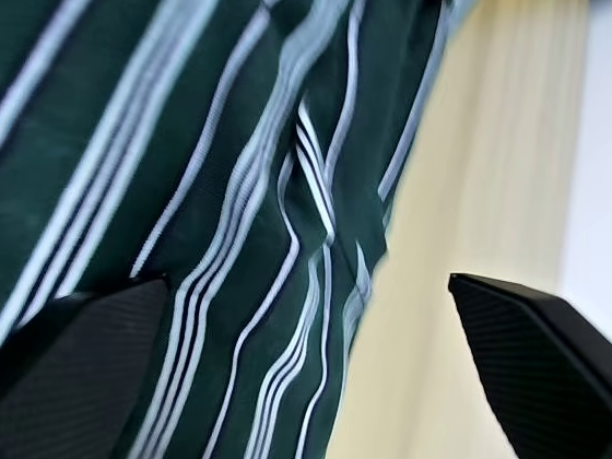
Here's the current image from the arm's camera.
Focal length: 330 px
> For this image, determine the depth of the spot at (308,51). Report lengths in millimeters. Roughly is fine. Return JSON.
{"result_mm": 129}
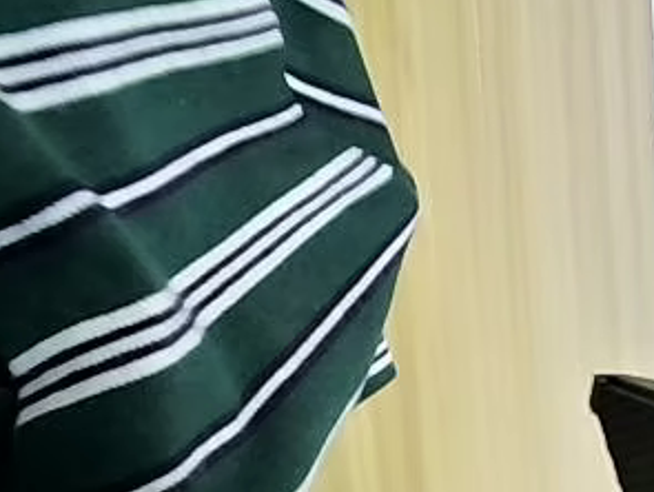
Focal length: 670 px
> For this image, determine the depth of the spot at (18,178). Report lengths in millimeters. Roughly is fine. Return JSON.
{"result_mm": 79}
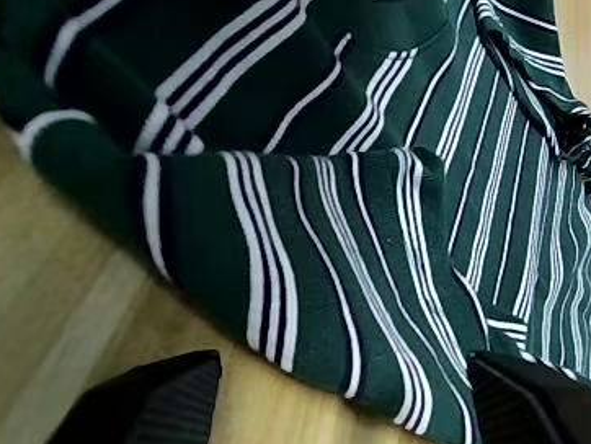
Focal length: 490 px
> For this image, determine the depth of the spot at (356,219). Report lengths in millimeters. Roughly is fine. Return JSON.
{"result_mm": 140}
